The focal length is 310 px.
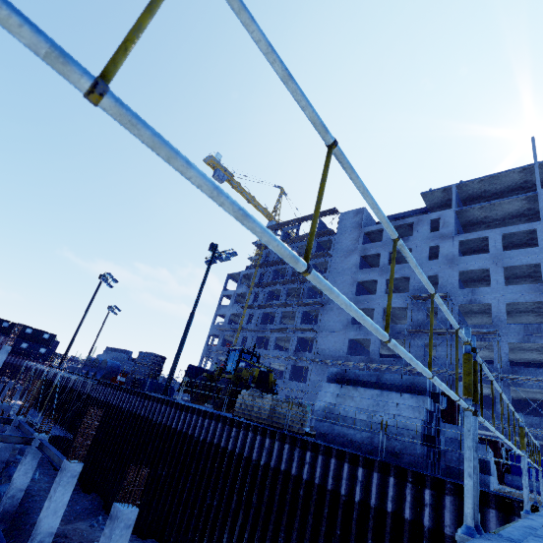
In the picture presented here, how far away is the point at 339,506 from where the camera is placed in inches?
383

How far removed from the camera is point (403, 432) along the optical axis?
1027cm

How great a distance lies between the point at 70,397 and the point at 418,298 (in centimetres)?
3562

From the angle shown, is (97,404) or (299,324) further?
(299,324)

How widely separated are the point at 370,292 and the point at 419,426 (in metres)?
37.2

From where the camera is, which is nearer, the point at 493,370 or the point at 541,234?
the point at 493,370

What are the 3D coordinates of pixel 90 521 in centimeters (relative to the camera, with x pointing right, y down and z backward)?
(-917, 1275, -1545)

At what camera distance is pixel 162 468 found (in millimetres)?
15517

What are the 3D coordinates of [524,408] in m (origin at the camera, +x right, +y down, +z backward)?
(25.97, 14.14, -31.91)

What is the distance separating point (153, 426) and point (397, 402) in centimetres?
1361

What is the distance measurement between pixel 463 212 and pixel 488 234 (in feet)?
16.7

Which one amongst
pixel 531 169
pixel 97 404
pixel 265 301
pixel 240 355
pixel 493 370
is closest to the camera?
pixel 240 355

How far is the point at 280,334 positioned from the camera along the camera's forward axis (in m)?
46.6

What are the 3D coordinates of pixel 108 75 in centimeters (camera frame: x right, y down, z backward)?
(-27, -32, -54)

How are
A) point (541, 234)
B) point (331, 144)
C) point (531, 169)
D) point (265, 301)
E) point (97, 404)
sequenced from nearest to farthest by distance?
point (331, 144)
point (97, 404)
point (541, 234)
point (531, 169)
point (265, 301)

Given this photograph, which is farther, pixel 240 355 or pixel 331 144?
pixel 240 355

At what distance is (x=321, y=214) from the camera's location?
5240 centimetres

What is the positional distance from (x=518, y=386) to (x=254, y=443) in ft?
86.0

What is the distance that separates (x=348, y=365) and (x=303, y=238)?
22780 millimetres

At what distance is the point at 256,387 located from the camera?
58.7ft

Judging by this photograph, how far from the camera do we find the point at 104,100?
0.52 meters

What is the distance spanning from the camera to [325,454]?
10.9 metres

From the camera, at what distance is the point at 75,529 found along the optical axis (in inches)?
555
